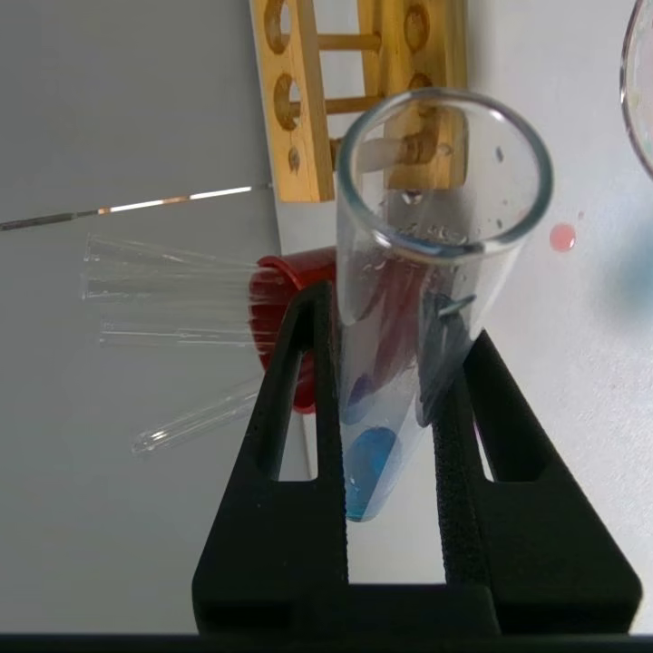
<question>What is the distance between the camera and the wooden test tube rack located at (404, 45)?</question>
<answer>281 millimetres.</answer>
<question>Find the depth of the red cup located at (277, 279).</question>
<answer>305 millimetres.</answer>
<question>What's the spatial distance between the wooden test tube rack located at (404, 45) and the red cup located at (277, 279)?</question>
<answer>130 millimetres.</answer>
